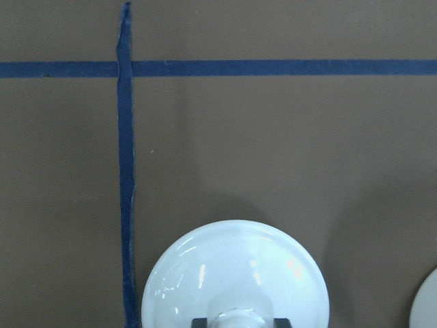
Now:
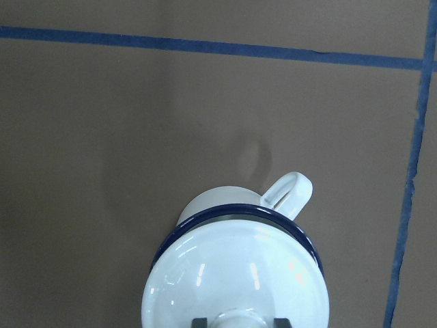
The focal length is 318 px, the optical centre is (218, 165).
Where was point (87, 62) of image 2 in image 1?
[288, 100]
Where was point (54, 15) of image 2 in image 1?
[243, 40]
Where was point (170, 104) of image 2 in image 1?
[402, 147]
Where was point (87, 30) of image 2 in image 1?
[287, 57]
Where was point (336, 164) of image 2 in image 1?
out of view
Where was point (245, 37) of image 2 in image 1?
out of view
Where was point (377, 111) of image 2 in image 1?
out of view
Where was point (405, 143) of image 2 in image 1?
out of view
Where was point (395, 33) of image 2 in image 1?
out of view
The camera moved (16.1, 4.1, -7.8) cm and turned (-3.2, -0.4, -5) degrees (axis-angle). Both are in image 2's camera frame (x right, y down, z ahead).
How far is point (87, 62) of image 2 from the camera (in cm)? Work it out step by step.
In image 1: (288, 100)
Lens distortion: small
Without the rotation = (288, 100) rotated by (3.2, 0.4, 5) degrees = (297, 88)
Disparity in x = 297 − 87 = 210 px
Pixels from centre = 297 − 218 = 79 px
Depth = (focal length × move right − pixels from centre × move ahead) ÷ disparity = (318 × 16.1 − 79 × (-7.8)) ÷ 210 = (5119.8 − (-616.2)) ÷ 210 = 5736 ÷ 210 = 27.3 cm
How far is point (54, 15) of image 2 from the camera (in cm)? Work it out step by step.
In image 1: (243, 40)
Lens distortion: small
Without the rotation = (243, 40) rotated by (3.2, 0.4, 5) degrees = (258, 22)
Disparity in x = 258 − 54 = 204 px
Pixels from centre = 258 − 218 = 40 px
Depth = (focal length × move right − pixels from centre × move ahead) ÷ disparity = (318 × 16.1 − 40 × (-7.8)) ÷ 204 = (5119.8 − (-312)) ÷ 204 = 5431.8 ÷ 204 = 26.6 cm
